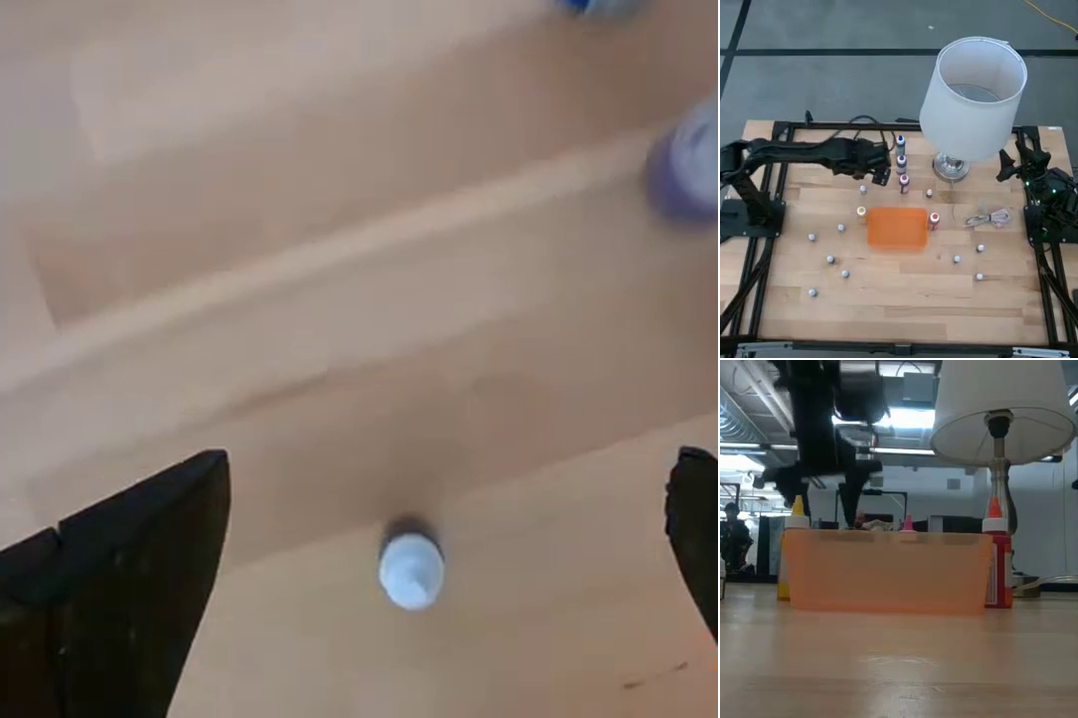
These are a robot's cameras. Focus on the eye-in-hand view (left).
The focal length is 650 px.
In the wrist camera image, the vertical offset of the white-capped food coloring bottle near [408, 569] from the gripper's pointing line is 5.5 centimeters down.
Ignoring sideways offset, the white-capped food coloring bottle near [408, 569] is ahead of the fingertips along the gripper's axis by 4.8 centimeters.
